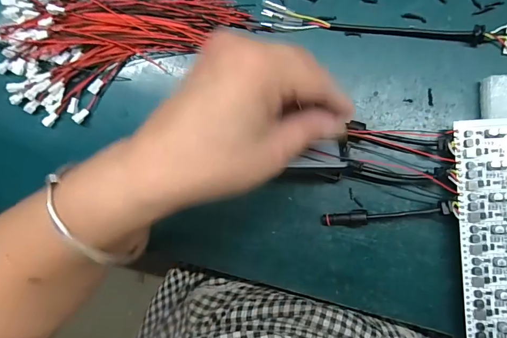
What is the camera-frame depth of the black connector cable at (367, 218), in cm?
27.6
